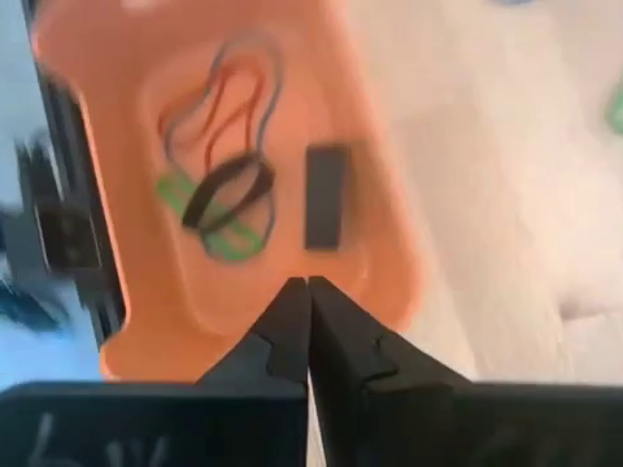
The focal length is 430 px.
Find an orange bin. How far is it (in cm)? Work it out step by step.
Position in the image: (138, 53)
Edges: (100, 195), (378, 137)
Apparent span = √((378 − 100)² + (195 − 137)²) = 284 px
Real span ≈ 15.6 cm
Depth = focal length × real span / apparent span = 430 × 15.6 / 284 = 23.6 cm
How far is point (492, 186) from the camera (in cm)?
22.5
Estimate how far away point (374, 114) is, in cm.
24.2
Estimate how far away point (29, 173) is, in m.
0.24
